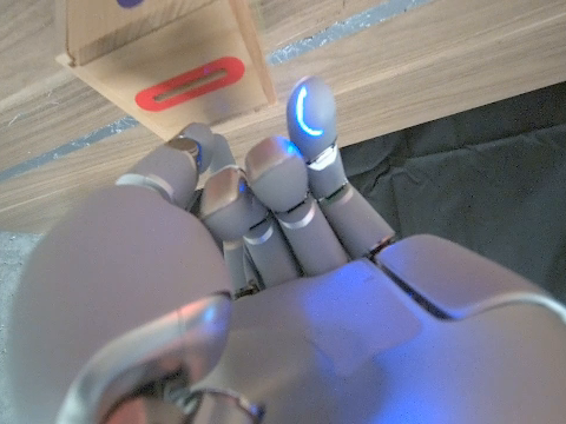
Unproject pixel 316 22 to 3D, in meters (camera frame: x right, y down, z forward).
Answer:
(0.028, -0.154, 0.241)

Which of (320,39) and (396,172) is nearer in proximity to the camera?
(320,39)

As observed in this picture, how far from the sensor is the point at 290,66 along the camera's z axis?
0.928 ft

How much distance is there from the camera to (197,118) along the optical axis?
0.17 m

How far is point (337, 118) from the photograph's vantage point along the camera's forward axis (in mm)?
410

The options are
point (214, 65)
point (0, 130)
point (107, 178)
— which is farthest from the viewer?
point (107, 178)

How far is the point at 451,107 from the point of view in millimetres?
466

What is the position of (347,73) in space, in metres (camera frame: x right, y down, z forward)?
(0.071, -0.147, 0.318)

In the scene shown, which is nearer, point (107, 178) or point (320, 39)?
point (320, 39)

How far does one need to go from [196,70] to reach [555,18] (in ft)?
1.31

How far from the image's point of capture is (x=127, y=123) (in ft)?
0.98

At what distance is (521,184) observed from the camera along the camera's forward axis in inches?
18.76

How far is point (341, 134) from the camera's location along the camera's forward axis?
1.515 ft

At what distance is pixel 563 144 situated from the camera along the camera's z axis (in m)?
0.47

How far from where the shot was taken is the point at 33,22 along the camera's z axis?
0.568ft

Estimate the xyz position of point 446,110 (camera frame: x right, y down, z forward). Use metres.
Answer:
(0.263, -0.153, 0.470)

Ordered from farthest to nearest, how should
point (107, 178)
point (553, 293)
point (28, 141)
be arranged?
1. point (553, 293)
2. point (107, 178)
3. point (28, 141)

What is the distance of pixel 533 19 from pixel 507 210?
0.26m

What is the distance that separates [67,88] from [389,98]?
38.9 cm

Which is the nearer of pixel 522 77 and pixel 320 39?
pixel 320 39

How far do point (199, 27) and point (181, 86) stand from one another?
1.43 inches

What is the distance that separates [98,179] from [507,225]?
0.68 meters

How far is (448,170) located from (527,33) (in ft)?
0.65
